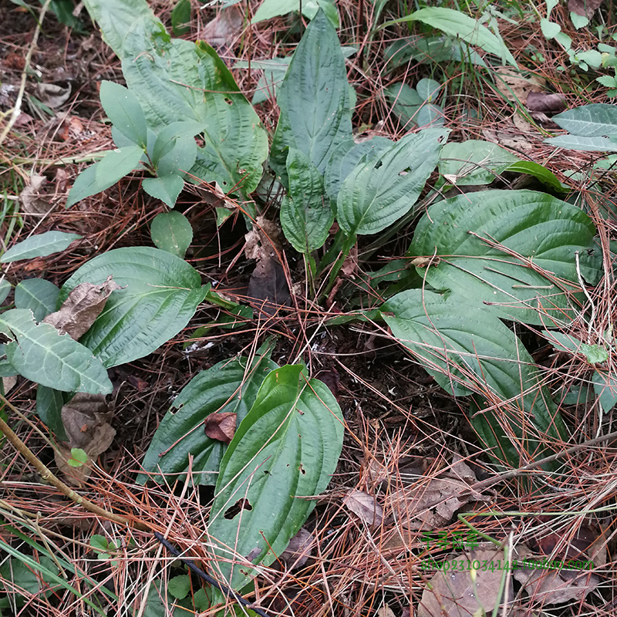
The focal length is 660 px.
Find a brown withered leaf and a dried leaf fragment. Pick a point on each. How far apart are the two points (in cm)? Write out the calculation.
Brown withered leaf: pixel (434, 498), depth ≈ 46.1 cm
Dried leaf fragment: pixel (82, 308), depth ≈ 46.3 cm
Offset across the image ≈ 27.9 cm
Depth offset = 46.3 − 46.1 = 0.2 cm
Straight-line distance = √(offset across the image² + depth offset²) = √(27.9² + 0.2²) = 27.9 cm
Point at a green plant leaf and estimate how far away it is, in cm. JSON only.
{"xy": [273, 472], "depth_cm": 44.2}
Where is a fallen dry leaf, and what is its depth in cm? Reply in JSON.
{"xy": [84, 433], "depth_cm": 48.9}
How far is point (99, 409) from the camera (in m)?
0.50
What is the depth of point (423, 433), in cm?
49.2
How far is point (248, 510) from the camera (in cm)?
43.2
